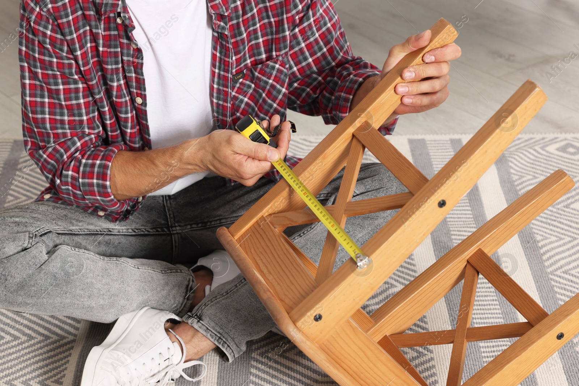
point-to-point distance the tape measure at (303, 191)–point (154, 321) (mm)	405
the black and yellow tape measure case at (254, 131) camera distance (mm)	1108
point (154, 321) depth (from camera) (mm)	1259
